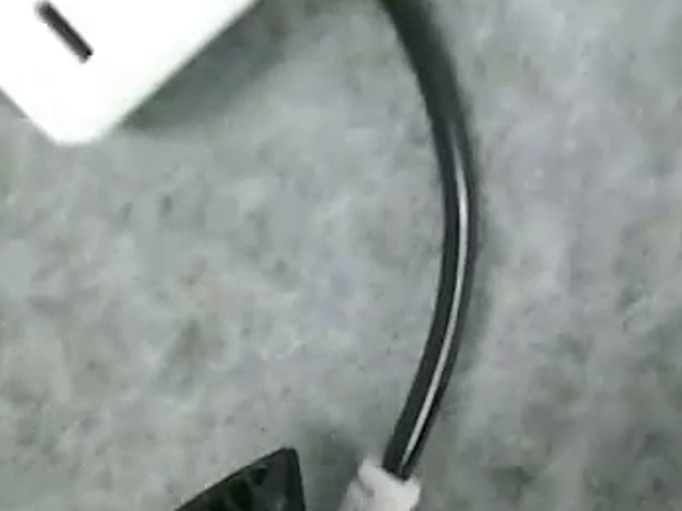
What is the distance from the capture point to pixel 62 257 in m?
0.117

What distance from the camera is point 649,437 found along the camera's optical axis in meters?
0.131

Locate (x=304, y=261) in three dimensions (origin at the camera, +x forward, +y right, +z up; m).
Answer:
(0.120, -0.005, -0.001)

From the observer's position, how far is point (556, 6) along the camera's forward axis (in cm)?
11.4

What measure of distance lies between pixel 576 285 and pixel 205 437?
57 mm

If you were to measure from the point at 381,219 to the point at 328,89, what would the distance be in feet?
0.059

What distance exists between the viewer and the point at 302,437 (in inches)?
4.97

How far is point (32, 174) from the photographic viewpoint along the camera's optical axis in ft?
0.376

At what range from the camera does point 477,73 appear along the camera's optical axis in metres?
0.115

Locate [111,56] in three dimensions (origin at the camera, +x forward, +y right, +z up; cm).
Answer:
(9.4, -2.3, 2.0)

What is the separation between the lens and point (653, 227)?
12.2 centimetres

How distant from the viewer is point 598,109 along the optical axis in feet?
0.386

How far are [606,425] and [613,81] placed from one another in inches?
1.95

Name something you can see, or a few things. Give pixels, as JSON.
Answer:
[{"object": "black cord", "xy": [456, 202]}]
